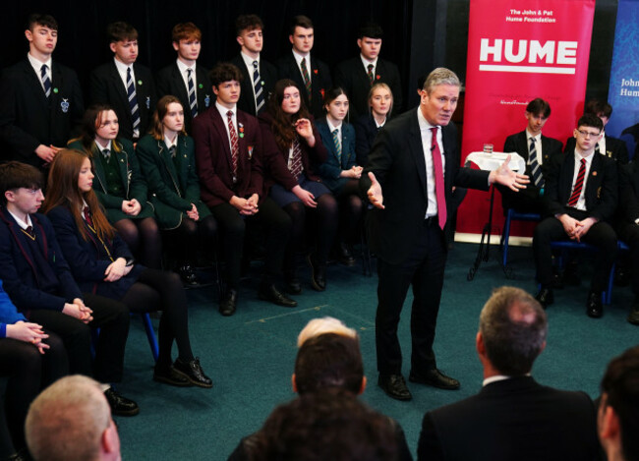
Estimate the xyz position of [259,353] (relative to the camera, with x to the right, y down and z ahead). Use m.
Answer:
(-0.37, 0.75, 4.39)

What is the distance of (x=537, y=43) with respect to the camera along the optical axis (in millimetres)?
6605

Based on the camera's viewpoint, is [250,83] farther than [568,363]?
Yes

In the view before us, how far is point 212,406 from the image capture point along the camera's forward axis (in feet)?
12.3

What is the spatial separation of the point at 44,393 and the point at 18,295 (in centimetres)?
190

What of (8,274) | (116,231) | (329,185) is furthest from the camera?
(329,185)

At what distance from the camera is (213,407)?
12.2 feet

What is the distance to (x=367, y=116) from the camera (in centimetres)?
612

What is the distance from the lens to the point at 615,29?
21.7 feet

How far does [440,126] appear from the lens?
371 cm

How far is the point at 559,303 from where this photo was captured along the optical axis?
546 centimetres

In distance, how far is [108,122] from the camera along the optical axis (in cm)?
475

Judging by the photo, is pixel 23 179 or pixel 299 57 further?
pixel 299 57

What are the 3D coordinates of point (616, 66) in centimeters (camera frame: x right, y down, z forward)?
(274, -151, 666)

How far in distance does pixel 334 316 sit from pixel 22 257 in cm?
222

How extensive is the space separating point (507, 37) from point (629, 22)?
1105mm

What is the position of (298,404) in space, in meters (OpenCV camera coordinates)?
(-0.04, 0.29, 1.21)

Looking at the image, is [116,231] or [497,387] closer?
[497,387]

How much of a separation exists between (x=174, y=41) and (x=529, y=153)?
3148mm

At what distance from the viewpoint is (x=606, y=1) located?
6.57 metres

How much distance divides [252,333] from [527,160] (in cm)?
305

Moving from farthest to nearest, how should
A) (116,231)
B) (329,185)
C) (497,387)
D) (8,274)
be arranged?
(329,185)
(116,231)
(8,274)
(497,387)

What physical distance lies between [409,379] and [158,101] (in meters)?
2.64
